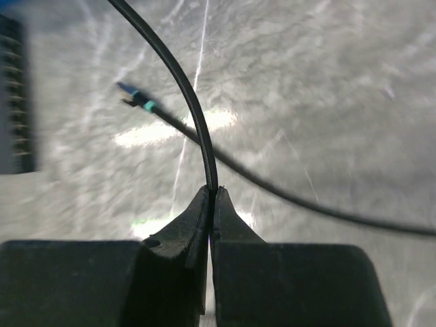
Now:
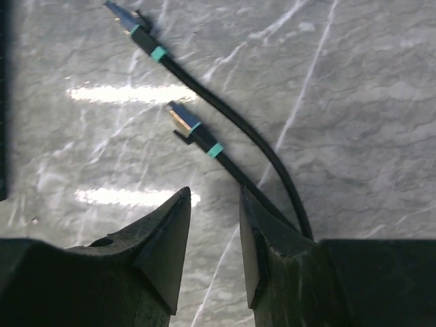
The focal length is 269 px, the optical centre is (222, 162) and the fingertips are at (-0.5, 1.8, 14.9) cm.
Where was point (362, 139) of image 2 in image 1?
[250, 70]
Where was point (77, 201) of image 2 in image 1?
[79, 161]
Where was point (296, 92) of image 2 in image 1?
[197, 49]
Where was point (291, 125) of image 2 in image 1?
[200, 73]
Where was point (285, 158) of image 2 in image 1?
[201, 97]
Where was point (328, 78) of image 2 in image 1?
[216, 34]
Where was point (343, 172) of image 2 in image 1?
[242, 96]
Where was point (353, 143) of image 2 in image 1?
[244, 74]
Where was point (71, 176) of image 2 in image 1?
[72, 144]
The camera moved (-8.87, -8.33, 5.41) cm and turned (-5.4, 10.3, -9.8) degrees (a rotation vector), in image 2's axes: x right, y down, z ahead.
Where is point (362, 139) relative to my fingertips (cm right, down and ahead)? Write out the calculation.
In image 1: (250, 70)
Lens distortion: small
Corrected for the turn = (250, 70) rotated by (5.4, -10.3, 9.8) degrees = (220, 44)
Shift in x = 220 - 362 = -142 px
Pixels from centre = 220 - 222 = -2 px
Depth = (focal length * move right - pixels from centre * move ahead) / shift = (269 * (-8.87) - (-2) * 5.41) / (-142) = (-2386.03 - (-10.82)) / (-142) = -2375.21 / (-142) = 16.7 cm
Right of the camera = (x - centre x) * depth / focal length = (362 - 222) * 16.7 / 269 = 8.7 cm
Down from the camera = (y - centre y) * depth / focal length = (139 - 162) * 16.7 / 269 = -1.4 cm
Offset = (right, down, depth) - fingertips = (8.7, -1.4, 16.7) - (-0.5, 1.8, 14.9) = (9.2, -3.2, 1.8) cm
Would closing now pinch that exact spot? no
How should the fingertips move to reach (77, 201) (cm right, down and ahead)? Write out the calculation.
In image 1: (79, 161)
Lens distortion: small
Corrected for the turn = (79, 161) rotated by (5.4, -10.3, 9.8) degrees = (13, 102)
Shift in y = 102 - 201 = -99 px
Pixels from centre = 102 - 162 = -60 px
Depth = (focal length * move down - pixels from centre * move ahead) / shift = (269 * (-8.33) - (-60) * 5.41) / (-99) = (-2240.77 - (-324.6)) / (-99) = -1916.17 / (-99) = 19.4 cm
Right of the camera: about -10.6 cm
Down from the camera: about 2.9 cm
Offset = (right, down, depth) - fingertips = (-10.6, 2.9, 19.4) - (-0.5, 1.8, 14.9) = (-10.1, 1.1, 4.5) cm
Would closing now pinch that exact spot? no
